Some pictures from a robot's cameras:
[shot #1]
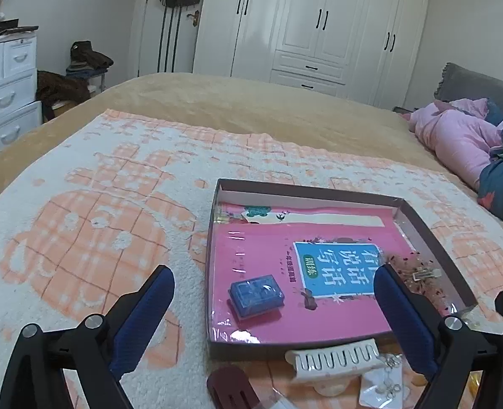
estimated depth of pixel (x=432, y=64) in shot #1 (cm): 190.3
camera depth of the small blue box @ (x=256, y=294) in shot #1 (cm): 21.5
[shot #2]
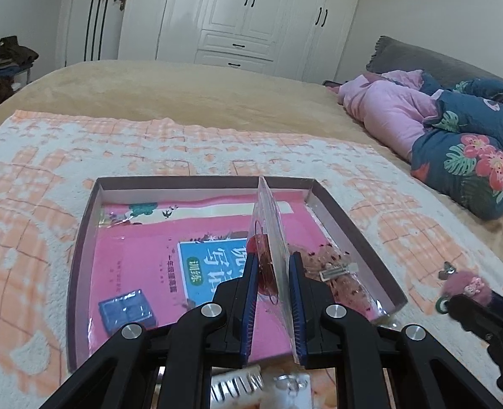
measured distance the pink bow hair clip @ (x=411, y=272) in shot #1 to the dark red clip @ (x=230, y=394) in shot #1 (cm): 23.6
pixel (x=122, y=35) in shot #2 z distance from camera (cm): 184.6
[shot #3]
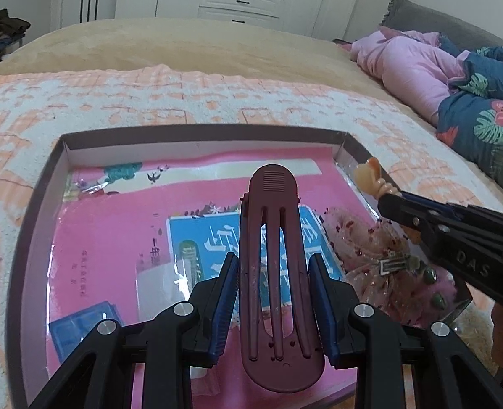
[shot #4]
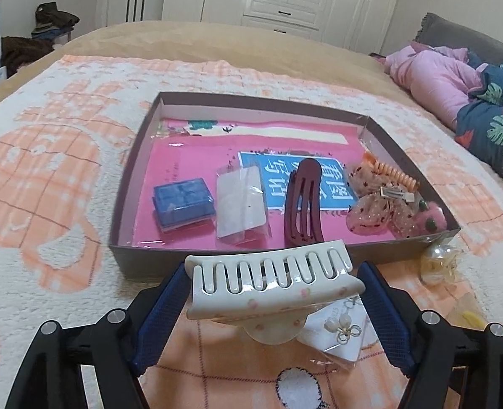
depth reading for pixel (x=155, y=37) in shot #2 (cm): 196.0
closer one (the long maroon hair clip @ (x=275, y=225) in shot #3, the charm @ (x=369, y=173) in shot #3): long maroon hair clip
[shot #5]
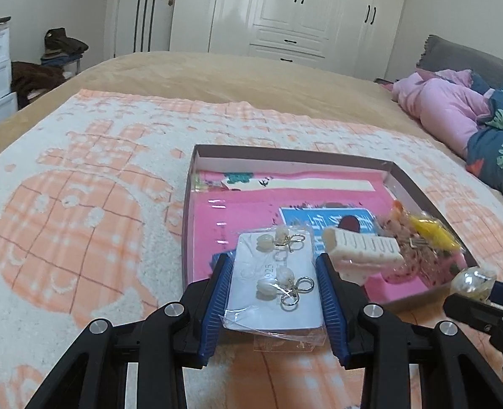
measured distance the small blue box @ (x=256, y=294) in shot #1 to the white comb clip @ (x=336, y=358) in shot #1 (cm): 8.6
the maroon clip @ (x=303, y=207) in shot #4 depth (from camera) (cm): 22.2
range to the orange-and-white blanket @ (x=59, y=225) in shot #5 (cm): 21.4
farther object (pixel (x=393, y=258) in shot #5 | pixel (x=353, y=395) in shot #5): pixel (x=393, y=258) in shot #5
